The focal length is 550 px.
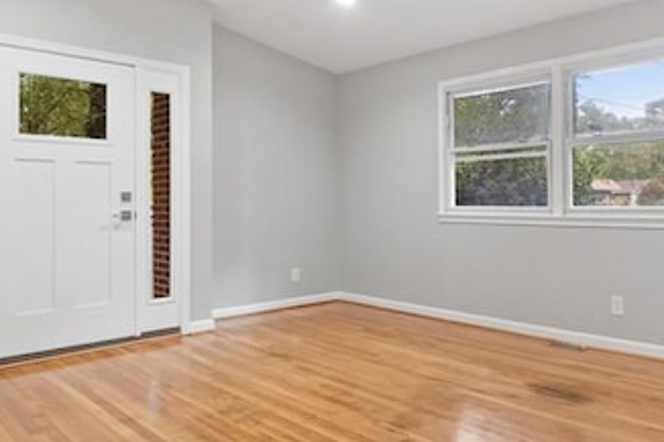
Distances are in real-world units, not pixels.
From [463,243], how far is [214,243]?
7.65 feet

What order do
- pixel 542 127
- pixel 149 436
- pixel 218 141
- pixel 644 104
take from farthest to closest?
pixel 218 141 → pixel 542 127 → pixel 644 104 → pixel 149 436

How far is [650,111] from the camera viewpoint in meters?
3.57

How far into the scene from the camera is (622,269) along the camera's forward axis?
3.69 m

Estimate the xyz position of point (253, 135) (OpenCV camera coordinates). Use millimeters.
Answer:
(-726, -866, 5672)

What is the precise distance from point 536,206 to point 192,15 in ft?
11.1

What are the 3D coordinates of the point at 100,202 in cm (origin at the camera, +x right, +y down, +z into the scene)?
(-170, -15, 457)

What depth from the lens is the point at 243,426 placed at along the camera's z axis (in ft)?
9.40

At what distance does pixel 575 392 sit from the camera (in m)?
3.00

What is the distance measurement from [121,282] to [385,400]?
8.35 ft

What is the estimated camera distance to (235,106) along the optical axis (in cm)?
557

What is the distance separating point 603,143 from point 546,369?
1.77 meters

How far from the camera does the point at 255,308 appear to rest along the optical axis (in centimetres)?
569

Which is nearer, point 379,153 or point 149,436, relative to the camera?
point 149,436

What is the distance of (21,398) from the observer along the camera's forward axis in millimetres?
3515

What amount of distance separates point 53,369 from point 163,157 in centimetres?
176

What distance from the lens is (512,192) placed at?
461 cm

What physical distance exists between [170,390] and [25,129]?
217 centimetres

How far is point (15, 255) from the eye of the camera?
4.25 meters

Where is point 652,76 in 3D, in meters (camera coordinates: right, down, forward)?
(2.31, -1.04, 3.55)

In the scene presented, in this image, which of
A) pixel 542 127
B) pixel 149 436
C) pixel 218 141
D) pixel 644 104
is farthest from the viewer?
pixel 218 141

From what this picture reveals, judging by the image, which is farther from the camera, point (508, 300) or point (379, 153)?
point (379, 153)

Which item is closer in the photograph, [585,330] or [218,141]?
[585,330]
